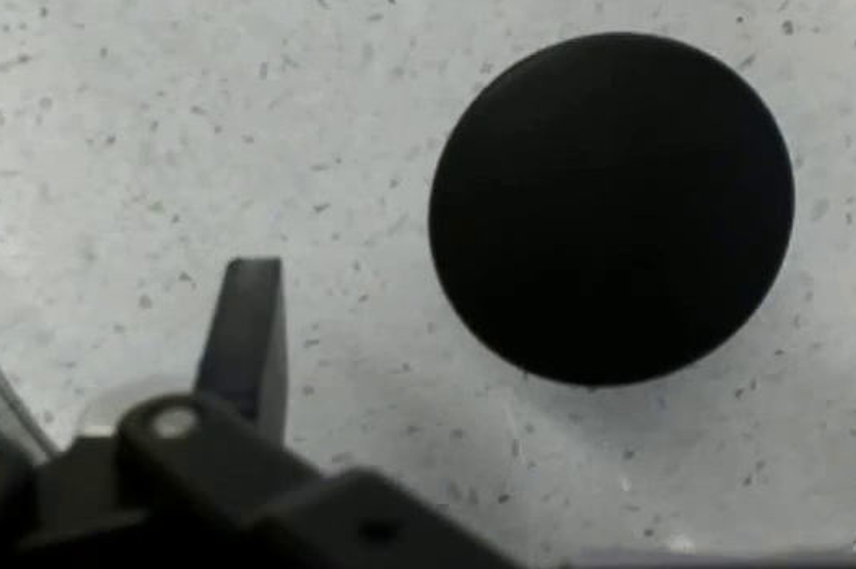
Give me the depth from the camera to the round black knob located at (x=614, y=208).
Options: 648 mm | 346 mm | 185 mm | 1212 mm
185 mm
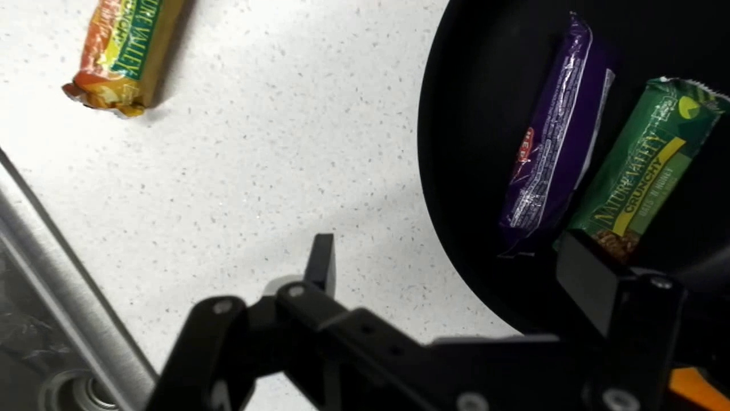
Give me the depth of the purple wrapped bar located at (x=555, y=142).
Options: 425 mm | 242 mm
242 mm
